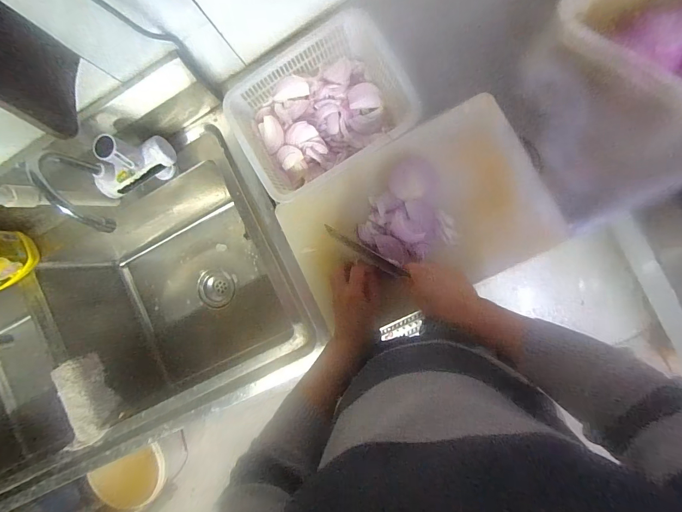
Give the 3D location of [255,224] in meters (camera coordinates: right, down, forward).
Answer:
(-0.175, -0.066, 0.696)

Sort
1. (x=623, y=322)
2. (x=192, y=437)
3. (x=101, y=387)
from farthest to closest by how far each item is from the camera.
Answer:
(x=192, y=437)
(x=623, y=322)
(x=101, y=387)

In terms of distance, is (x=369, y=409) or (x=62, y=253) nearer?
(x=369, y=409)

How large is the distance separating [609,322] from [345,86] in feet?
4.146

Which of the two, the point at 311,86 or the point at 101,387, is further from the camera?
the point at 101,387

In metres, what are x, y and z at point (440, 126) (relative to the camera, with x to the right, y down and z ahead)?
(0.185, -0.242, 0.630)

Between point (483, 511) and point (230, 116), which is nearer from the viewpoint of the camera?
point (483, 511)

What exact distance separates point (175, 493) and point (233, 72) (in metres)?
1.561

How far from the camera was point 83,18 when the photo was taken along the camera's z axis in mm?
454

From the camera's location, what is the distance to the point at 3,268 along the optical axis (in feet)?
2.323

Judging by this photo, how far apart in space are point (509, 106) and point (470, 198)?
18.2 cm

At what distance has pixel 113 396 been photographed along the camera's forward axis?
73.9 centimetres

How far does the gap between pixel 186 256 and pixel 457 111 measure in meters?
0.816

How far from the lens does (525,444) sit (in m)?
0.306

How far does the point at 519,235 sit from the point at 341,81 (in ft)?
1.423

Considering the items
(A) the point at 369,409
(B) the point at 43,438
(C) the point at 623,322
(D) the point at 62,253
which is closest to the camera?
(A) the point at 369,409

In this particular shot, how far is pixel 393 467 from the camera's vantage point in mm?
321

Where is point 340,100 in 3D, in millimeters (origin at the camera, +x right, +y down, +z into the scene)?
(-2, -289, 629)

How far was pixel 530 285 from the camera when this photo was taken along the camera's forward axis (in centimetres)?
129.1

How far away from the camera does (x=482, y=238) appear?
63.6 centimetres

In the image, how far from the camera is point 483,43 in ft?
2.153

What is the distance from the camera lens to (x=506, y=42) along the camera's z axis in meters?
0.647

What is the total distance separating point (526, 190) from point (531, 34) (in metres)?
0.307
